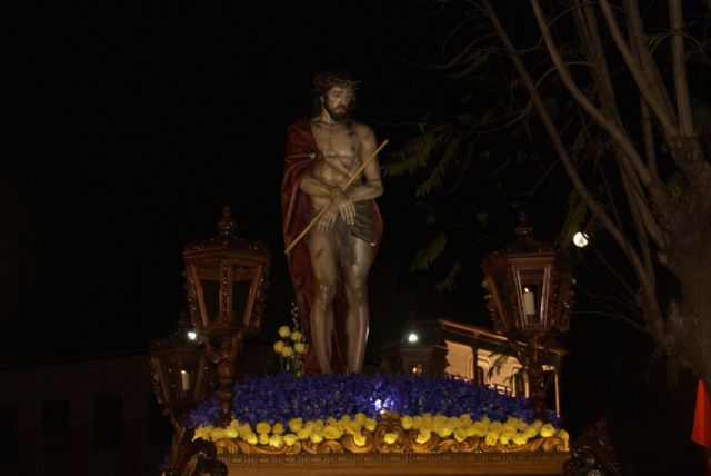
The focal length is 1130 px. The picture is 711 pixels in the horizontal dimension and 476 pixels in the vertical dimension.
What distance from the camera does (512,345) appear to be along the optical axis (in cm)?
1023

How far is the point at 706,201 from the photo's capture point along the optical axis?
10930mm

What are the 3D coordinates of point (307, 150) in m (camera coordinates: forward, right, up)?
(11.04, -0.47, 0.85)

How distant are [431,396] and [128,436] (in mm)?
25798

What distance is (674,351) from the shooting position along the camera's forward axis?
39.8 feet

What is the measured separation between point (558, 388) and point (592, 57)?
85.7ft

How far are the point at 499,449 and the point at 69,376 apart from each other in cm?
2804

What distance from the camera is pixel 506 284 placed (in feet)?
33.0

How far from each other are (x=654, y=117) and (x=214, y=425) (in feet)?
20.5

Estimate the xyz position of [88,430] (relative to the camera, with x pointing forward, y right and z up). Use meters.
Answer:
(34.66, -8.16, -5.89)

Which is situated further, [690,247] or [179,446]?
[690,247]

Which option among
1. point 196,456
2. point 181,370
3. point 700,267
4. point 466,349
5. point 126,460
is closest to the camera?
point 196,456

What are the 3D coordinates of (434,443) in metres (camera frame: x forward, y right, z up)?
(8.97, 0.63, -1.62)

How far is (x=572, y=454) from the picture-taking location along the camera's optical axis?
28.5ft

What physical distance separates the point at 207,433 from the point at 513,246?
10.4ft

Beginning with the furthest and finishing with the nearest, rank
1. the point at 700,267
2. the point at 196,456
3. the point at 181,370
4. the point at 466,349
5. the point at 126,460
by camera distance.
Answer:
the point at 466,349
the point at 126,460
the point at 181,370
the point at 700,267
the point at 196,456

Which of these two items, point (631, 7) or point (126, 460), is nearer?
point (631, 7)

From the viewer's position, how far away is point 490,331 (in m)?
41.1

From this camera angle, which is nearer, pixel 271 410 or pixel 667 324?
pixel 271 410

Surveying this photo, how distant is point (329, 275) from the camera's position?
35.3 ft

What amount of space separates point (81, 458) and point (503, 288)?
2707 cm

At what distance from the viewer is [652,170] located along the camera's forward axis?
12.1m

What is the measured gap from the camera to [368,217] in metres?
11.0
